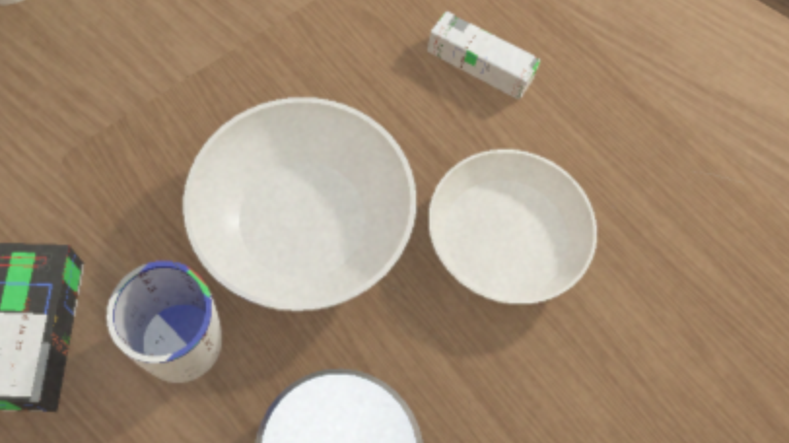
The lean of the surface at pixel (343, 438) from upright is 90 deg.
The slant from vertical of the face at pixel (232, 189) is 53 deg.
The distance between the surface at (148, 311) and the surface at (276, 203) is 99 millimetres.
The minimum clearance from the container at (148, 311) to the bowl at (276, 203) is 8 millimetres.
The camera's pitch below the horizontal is 67 deg.
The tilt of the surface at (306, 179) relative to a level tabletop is 0 deg.
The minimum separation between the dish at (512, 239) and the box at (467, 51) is 51 millimetres.
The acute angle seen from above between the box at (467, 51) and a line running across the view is 32 deg.
